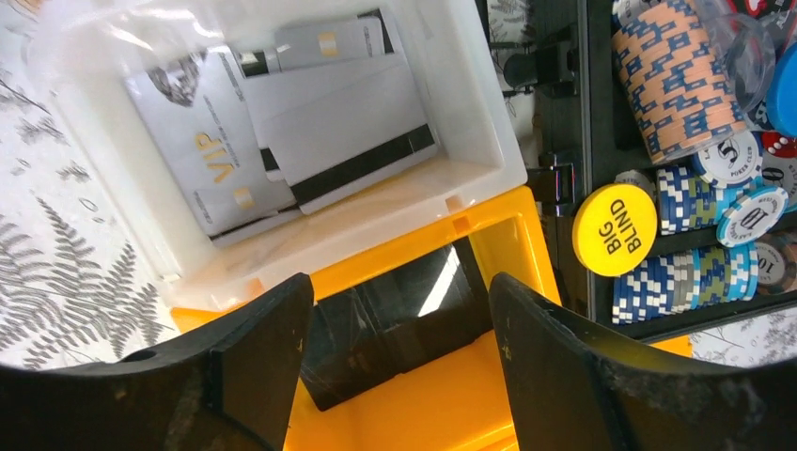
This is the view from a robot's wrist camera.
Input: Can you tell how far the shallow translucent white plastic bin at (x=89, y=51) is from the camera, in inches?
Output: 6.2 in
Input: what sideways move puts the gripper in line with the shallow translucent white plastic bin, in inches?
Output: left by 4.8 in
